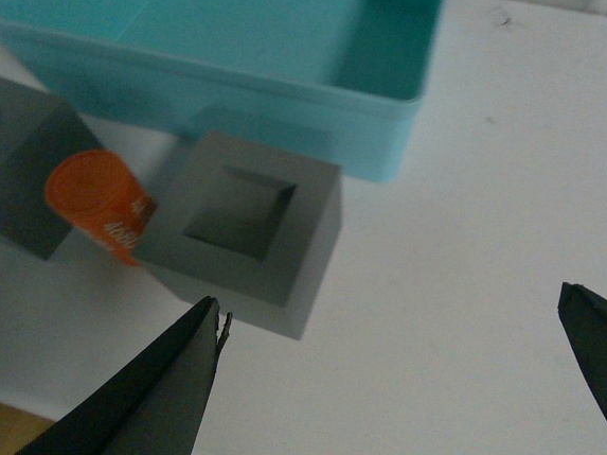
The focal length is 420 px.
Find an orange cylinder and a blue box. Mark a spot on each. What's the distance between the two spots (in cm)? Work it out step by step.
Orange cylinder: at (94, 190), depth ~ 24.0 cm
Blue box: at (291, 47), depth ~ 41.2 cm
Difference across the image ~ 17.4 cm
Depth difference = 41.2 - 24.0 = 17.2 cm
Total distance = sqrt(difference across the image**2 + depth difference**2) = sqrt(17.4**2 + 17.2**2) = 24.5 cm
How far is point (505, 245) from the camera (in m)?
0.314
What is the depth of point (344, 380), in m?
0.268
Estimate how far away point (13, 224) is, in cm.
27.3
